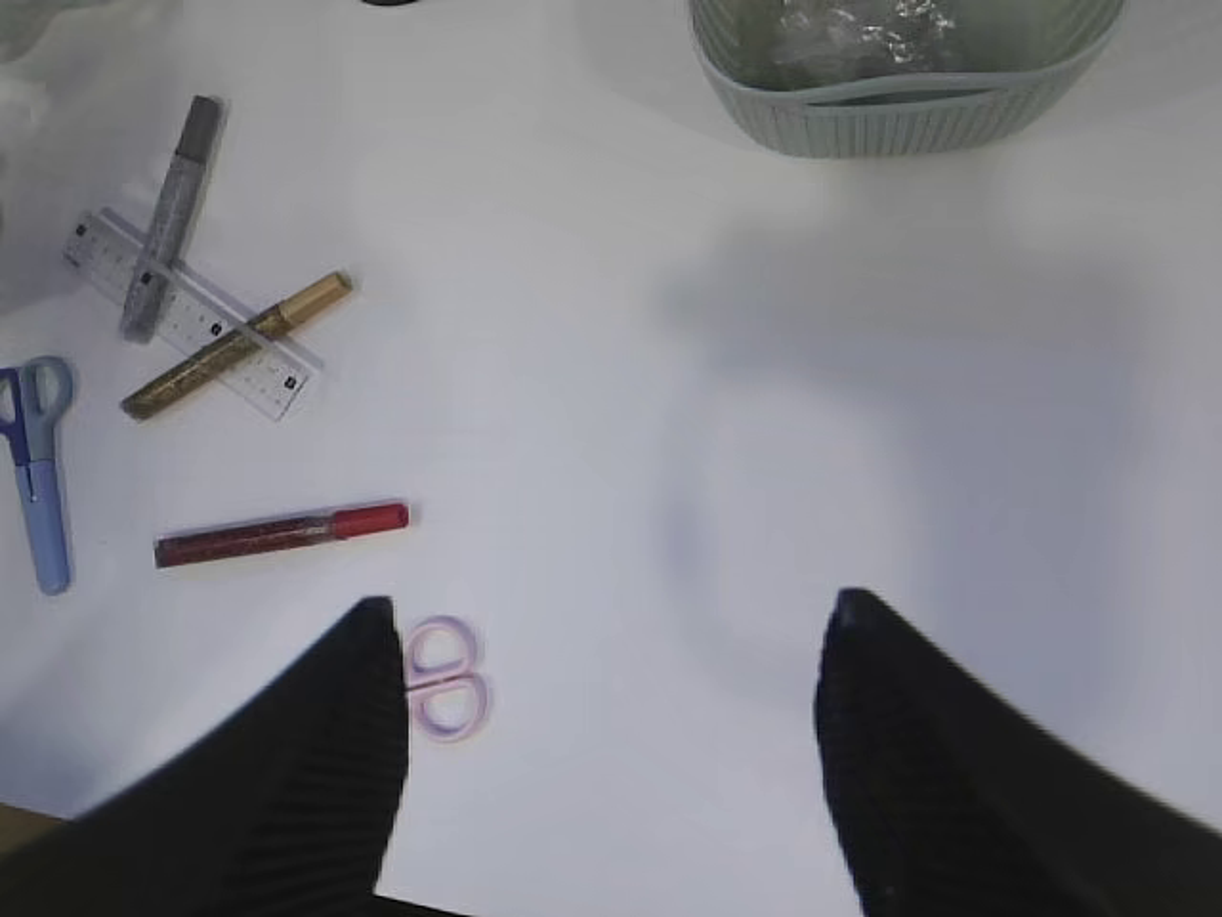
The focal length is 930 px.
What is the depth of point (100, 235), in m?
0.49
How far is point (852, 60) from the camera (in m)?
0.40
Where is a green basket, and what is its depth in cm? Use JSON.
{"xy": [1028, 48], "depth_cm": 38.1}
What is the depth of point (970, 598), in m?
0.38
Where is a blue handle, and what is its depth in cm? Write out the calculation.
Location: (35, 478)
Edge pixels: (34, 462), (55, 594)
Apparent span = sqrt((55 - 34)^2 + (594 - 462)^2) = 134 px
Physical span: about 6.9 cm
Depth = focal length * physical span / apparent span = 930 * 6.9 / 134 = 47.9 cm
